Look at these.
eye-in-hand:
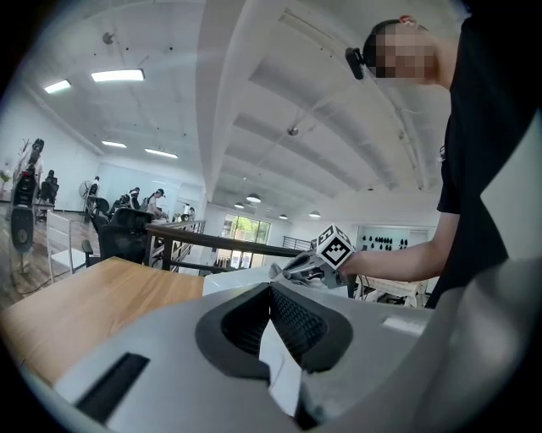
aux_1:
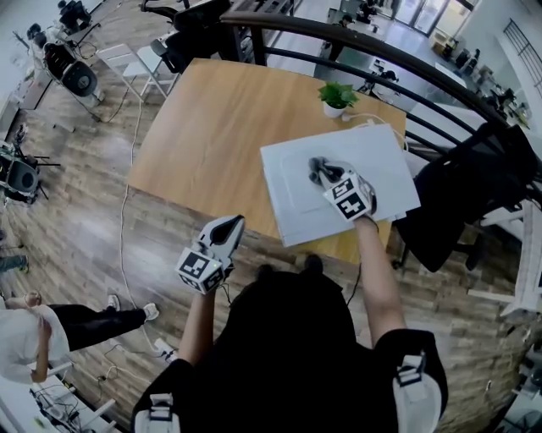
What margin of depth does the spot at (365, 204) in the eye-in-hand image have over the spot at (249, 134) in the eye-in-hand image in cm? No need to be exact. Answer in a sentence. The spot at (365, 204) in the eye-in-hand image is more remote from the camera than the spot at (249, 134) in the eye-in-hand image by 151 cm.
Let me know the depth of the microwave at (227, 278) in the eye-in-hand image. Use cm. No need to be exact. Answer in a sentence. From where the picture was taken, the microwave at (227, 278) in the eye-in-hand image is about 28 cm away.
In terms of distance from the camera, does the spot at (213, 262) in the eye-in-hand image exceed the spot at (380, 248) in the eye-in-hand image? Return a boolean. True
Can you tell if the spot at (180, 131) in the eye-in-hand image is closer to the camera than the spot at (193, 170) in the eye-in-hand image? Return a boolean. True
